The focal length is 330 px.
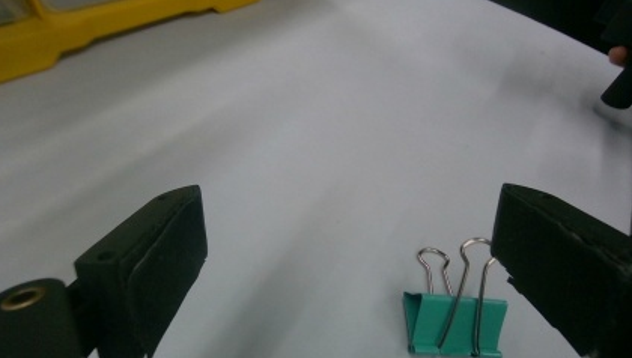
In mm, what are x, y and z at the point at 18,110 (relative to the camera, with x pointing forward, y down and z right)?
(189, -40, -173)

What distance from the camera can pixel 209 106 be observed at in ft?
0.723

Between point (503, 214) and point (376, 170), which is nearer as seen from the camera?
point (503, 214)

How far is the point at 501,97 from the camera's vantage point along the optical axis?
297mm

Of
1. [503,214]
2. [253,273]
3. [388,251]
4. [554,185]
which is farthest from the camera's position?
[554,185]

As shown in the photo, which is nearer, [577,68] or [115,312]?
[115,312]

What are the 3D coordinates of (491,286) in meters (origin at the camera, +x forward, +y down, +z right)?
(0.177, 0.059, 0.095)

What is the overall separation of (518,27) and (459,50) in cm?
13.0

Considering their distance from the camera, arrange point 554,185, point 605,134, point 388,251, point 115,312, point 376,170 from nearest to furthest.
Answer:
point 115,312 < point 388,251 < point 376,170 < point 554,185 < point 605,134

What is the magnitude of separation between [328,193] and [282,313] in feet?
0.242

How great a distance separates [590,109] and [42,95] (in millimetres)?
450

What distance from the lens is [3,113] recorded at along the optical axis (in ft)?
0.608

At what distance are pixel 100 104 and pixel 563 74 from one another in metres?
0.431

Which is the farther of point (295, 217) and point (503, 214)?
point (295, 217)

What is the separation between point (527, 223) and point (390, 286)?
9.7 centimetres

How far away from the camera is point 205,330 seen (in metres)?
0.138

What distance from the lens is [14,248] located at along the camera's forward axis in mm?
143

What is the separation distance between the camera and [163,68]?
0.770 feet

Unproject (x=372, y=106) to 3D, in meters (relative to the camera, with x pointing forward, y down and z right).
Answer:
(0.254, -0.057, 0.044)

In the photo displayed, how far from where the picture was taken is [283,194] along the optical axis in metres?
0.188

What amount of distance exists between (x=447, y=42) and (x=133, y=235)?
1.192ft

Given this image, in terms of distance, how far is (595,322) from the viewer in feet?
0.211

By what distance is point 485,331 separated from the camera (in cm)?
14.9
